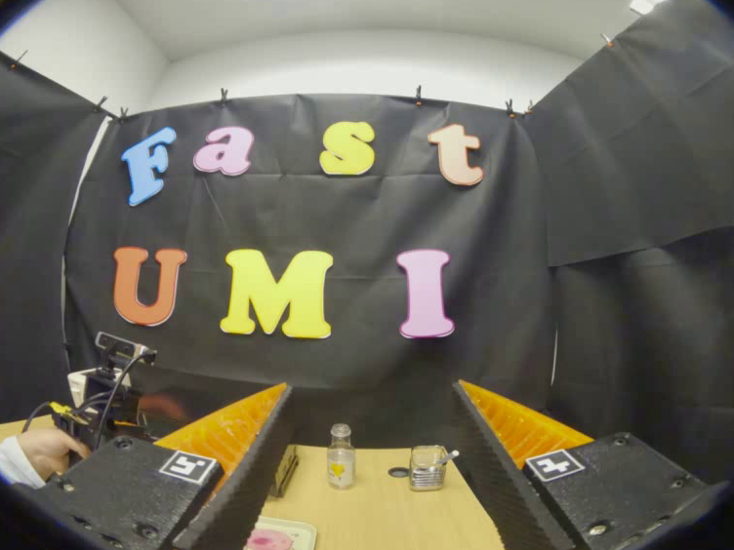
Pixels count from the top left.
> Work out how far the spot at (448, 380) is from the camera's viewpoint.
It's about 89.4 centimeters away.
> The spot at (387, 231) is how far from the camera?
That's 95.8 centimeters.
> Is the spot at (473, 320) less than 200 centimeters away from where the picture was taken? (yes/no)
yes
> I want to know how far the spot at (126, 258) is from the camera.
93.9 centimeters or so.
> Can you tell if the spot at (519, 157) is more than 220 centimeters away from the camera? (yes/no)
no
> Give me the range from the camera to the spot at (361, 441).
Close to 86.3 centimeters.
